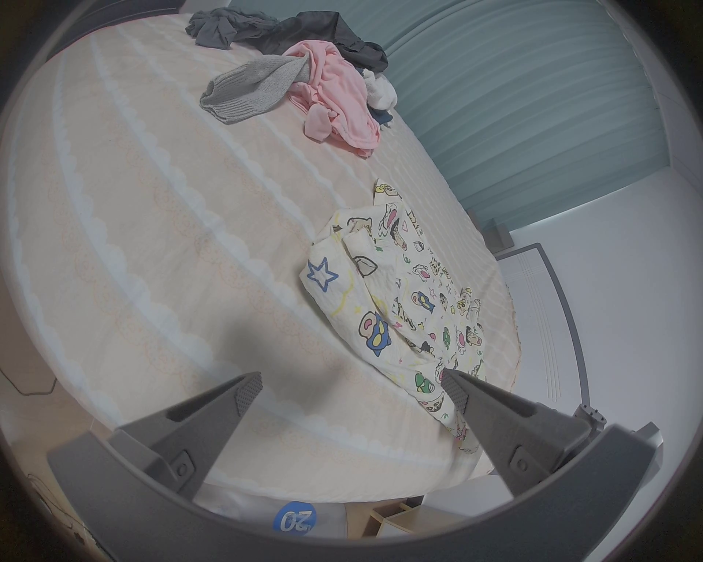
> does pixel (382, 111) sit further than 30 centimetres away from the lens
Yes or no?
Yes.
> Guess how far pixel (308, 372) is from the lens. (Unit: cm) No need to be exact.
I'd estimate 15 centimetres.
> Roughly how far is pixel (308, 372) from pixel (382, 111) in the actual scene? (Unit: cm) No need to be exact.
Straight line: 59 centimetres.
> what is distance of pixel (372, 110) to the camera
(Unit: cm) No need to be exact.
Roughly 39 centimetres.
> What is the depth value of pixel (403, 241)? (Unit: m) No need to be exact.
I'd say 0.33 metres.
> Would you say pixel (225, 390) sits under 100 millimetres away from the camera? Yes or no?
Yes.
